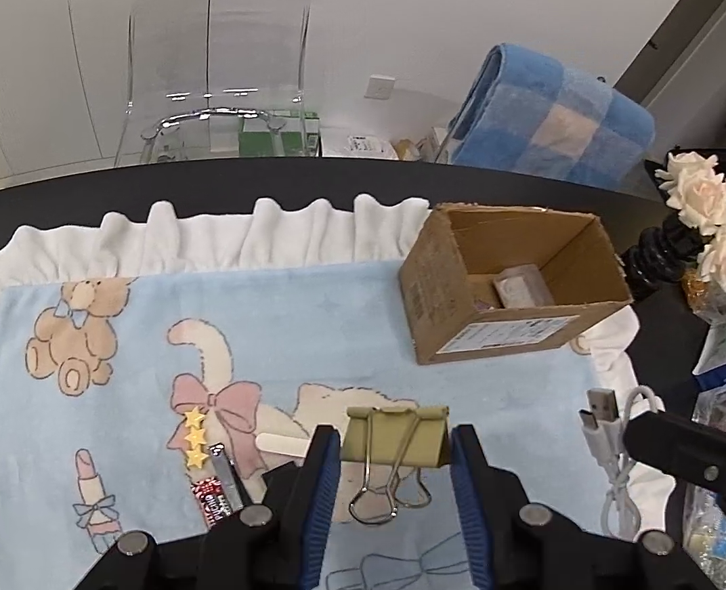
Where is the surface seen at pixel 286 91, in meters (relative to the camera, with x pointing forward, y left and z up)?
(0.902, 0.188, 0.489)

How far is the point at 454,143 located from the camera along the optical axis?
28.28 inches

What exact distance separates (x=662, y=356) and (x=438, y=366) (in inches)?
14.08

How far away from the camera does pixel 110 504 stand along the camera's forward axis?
0.260 metres

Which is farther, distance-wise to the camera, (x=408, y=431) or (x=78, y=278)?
(x=78, y=278)

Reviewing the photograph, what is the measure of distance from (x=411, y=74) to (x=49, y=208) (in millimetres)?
1058

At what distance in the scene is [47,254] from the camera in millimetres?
346

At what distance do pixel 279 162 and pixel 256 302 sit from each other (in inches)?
7.57

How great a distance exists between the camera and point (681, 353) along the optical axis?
1.580ft

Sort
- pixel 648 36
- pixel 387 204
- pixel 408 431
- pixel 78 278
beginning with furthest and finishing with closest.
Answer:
pixel 648 36 > pixel 387 204 > pixel 78 278 > pixel 408 431

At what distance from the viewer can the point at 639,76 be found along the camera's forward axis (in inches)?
74.16

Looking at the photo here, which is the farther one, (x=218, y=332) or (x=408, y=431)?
(x=218, y=332)

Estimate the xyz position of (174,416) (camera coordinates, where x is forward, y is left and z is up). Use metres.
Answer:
(0.311, 0.159, -0.098)

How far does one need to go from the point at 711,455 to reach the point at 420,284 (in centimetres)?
27.8

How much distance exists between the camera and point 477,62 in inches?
43.04

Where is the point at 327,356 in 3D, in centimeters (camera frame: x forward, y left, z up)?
(36.6, 3.2, -5.4)

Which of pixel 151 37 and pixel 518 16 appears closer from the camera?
pixel 151 37

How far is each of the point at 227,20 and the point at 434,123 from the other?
0.757 meters

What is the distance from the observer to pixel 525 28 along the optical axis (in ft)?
3.191

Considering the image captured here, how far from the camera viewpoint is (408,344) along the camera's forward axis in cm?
38.8

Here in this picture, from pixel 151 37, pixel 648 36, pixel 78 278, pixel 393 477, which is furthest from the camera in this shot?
pixel 648 36

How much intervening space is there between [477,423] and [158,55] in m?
1.161

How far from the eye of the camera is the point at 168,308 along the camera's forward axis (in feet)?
1.154
